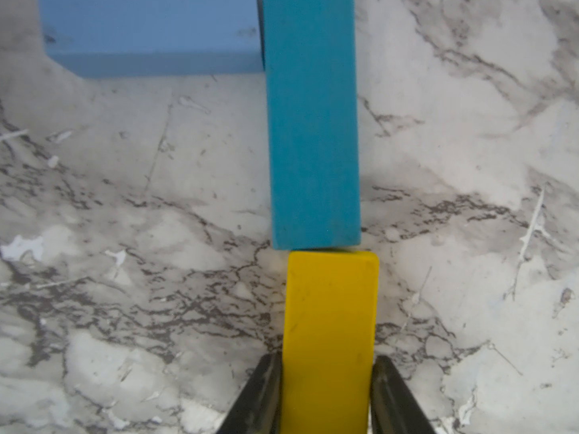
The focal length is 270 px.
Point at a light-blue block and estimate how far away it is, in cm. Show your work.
Pixel: (125, 21)
Opposite edges: (41, 23), (258, 23)
Size in the image = 258 - 41 = 217 px
True size ~ 6.0 cm
Distance = focal length * true size / size in the image = 270 * 6.0 / 217 = 7.5 cm
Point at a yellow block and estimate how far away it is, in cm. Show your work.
Pixel: (330, 279)
Opposite edges: (283, 347), (372, 353)
Size in the image = sqrt((372 - 283)**2 + (353 - 347)**2) = 89 px
True size ~ 2.7 cm
Distance = focal length * true size / size in the image = 270 * 2.7 / 89 = 8.2 cm
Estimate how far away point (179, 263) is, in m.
0.10
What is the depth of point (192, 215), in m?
0.10
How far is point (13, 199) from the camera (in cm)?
8.8
